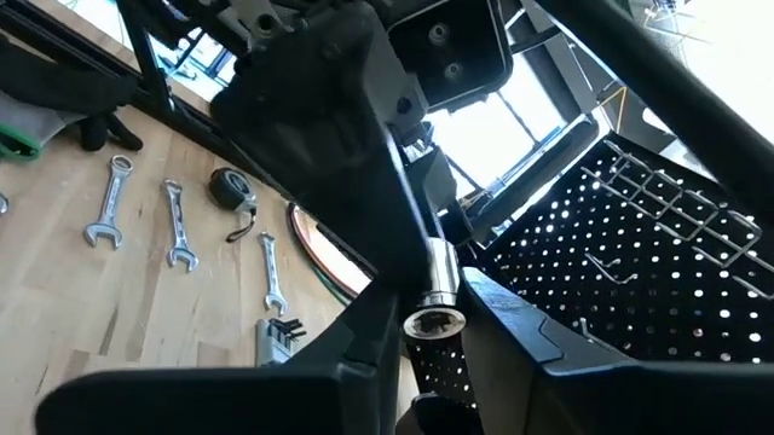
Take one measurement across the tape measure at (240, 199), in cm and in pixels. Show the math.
Actual size: about 4.9 cm
Edge pixels: (220, 207), (255, 195)
Size in pixels = sqrt((255 - 220)^2 + (207 - 195)^2) = 37 px
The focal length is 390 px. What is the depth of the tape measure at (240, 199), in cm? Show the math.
Distance = focal length * actual size / size in pixels = 390 * 4.9 / 37 = 51.6 cm
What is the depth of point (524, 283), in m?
0.489
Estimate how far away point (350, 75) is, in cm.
11.4
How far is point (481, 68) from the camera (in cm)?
17.1
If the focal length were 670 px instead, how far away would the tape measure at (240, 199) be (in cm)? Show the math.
Distance = focal length * actual size / size in pixels = 670 * 4.9 / 37 = 88.7 cm
